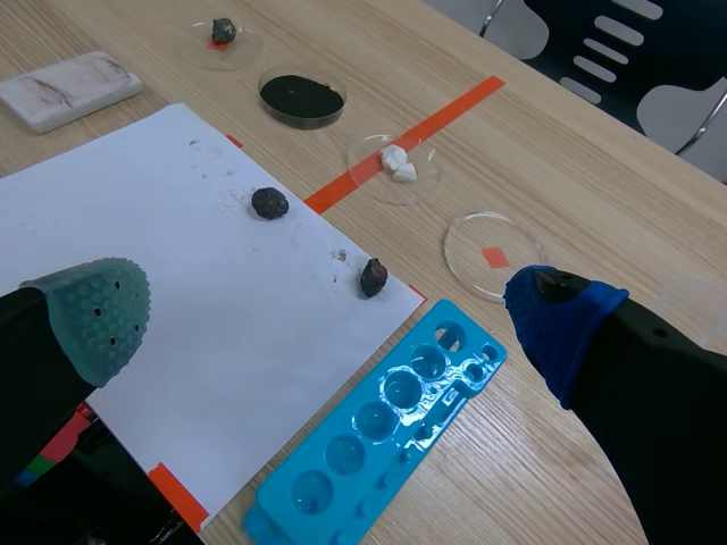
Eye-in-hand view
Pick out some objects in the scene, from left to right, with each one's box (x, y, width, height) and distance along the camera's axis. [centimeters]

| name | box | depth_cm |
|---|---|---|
| white paper sheet | [0, 106, 421, 415] | 31.9 |
| clear petri dish | [175, 19, 89, 51] | 47.4 |
| dark rock | [211, 18, 25, 27] | 47.0 |
| blue test tube rack | [243, 300, 264, 245] | 20.3 |
| dark rock | [251, 187, 39, 32] | 35.5 |
| petri dish with black powder | [258, 65, 88, 64] | 45.2 |
| clear petri dish | [348, 134, 93, 72] | 42.2 |
| dark rock | [360, 259, 27, 38] | 33.3 |
| white chunk | [379, 145, 29, 28] | 41.5 |
| white chunk | [393, 162, 24, 22] | 41.1 |
| clear petri dish | [444, 211, 104, 91] | 39.1 |
| black chair | [524, 0, 203, 154] | 101.7 |
| clear petri dish | [651, 278, 76, 76] | 40.0 |

